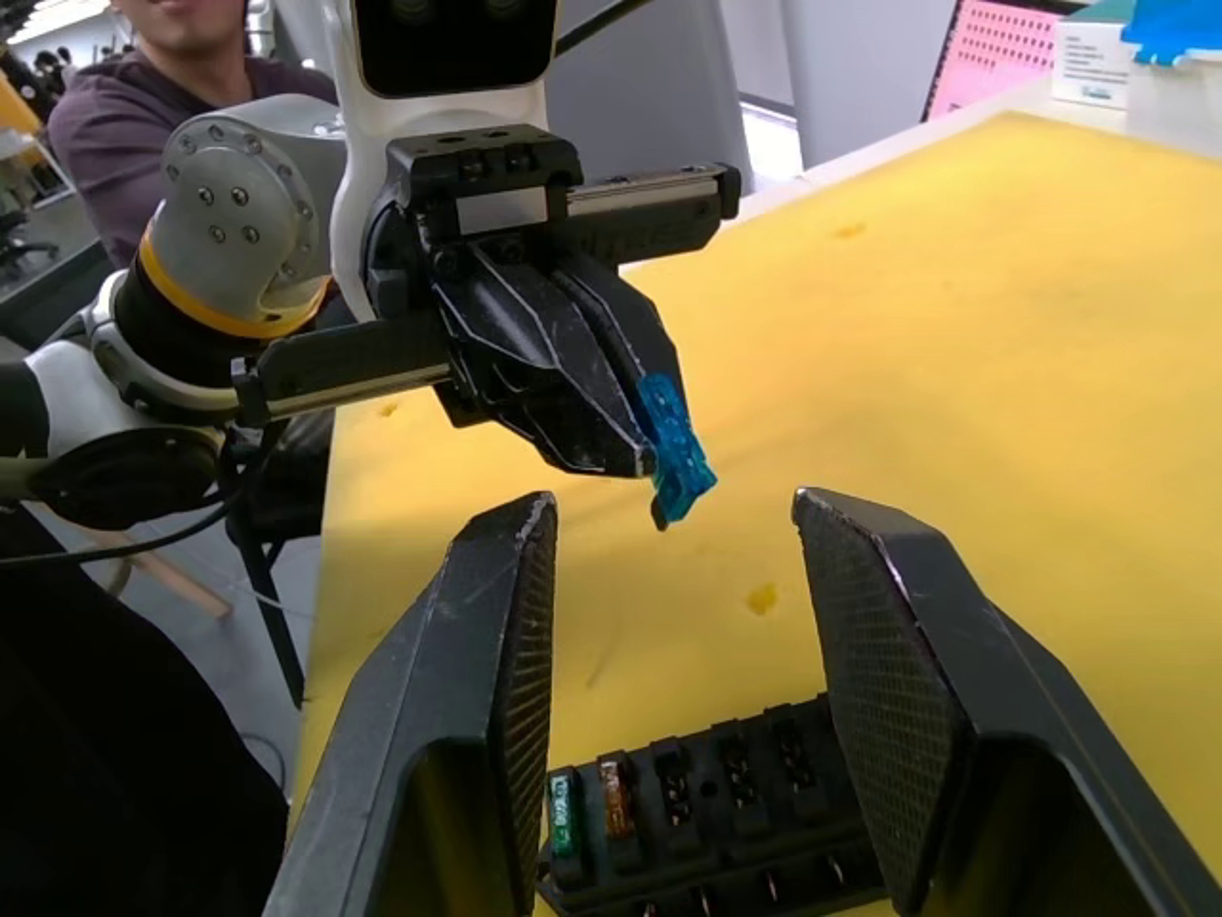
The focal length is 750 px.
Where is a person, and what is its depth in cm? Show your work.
Pixel: (134, 75)
Endpoints: (69, 172), (247, 32)
Apparent size = sqrt((247 - 69)^2 + (172 - 32)^2) = 226 px
True size ≈ 27.1 cm
Distance = focal length * true size / apparent size = 750 * 27.1 / 226 = 89.9 cm
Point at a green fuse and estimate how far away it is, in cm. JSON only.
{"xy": [562, 812], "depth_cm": 18.6}
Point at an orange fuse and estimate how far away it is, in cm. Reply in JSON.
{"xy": [617, 793], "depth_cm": 18.9}
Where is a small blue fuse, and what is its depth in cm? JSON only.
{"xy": [671, 459], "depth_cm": 9.2}
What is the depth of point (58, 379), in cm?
28.1
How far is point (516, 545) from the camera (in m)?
0.079
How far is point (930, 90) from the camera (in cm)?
102.3
